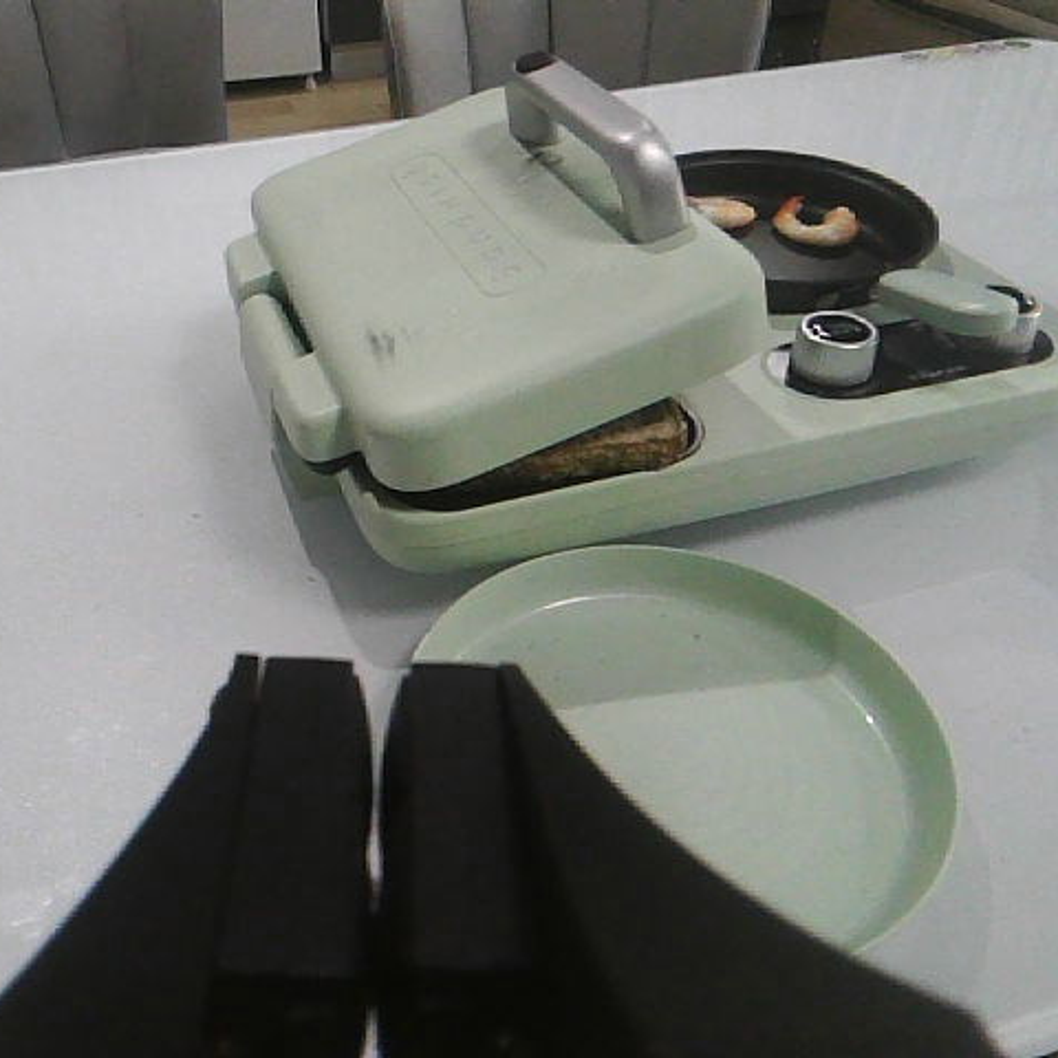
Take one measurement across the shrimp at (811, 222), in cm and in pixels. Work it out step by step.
Real size ~ 4.4 cm
Endpoints: (773, 214), (855, 232)
Size in the image = sqrt((855 - 773)**2 + (232 - 214)**2) = 84 px
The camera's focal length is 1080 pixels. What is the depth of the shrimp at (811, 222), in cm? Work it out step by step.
Distance = focal length * real size / size in the image = 1080 * 4.4 / 84 = 56.6 cm
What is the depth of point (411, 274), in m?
0.46
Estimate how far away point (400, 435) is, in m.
0.39
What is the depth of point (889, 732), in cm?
38.0
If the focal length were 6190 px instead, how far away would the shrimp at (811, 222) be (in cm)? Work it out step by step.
Distance = focal length * real size / size in the image = 6190 * 4.4 / 84 = 324.2 cm
